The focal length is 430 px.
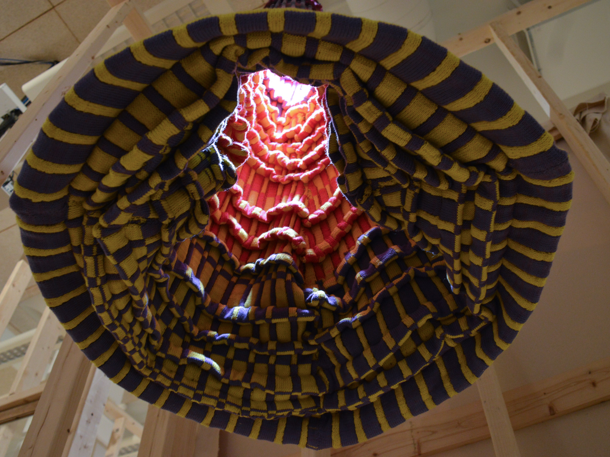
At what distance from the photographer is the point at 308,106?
1.04 meters

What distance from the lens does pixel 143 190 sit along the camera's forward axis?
1.52 feet

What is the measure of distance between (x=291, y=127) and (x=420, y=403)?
0.68 meters

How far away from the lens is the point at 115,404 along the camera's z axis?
2677mm

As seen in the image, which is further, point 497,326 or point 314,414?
point 314,414

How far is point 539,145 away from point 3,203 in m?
2.66

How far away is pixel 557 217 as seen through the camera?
0.46 metres

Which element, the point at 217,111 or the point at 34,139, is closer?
the point at 217,111

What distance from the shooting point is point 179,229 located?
1.85 ft

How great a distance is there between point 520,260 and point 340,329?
28cm

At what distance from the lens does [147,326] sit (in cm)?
60

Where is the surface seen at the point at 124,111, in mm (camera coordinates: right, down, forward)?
(-179, -116, 435)

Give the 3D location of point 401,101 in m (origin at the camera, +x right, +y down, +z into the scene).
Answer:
(0.09, -0.12, 0.42)

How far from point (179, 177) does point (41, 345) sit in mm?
1578

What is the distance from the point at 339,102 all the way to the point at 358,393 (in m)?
0.42

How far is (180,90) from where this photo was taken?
423 mm

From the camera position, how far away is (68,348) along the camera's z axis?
3.19 feet

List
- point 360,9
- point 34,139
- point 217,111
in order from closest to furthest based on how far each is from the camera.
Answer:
point 217,111 → point 34,139 → point 360,9

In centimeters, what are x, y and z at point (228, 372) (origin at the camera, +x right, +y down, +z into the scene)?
(-12, 22, 66)

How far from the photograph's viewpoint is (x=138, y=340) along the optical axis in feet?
1.93

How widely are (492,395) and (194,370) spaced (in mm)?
534

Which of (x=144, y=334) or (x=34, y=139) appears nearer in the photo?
(x=144, y=334)

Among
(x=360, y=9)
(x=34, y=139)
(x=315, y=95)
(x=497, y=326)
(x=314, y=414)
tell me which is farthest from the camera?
(x=360, y=9)
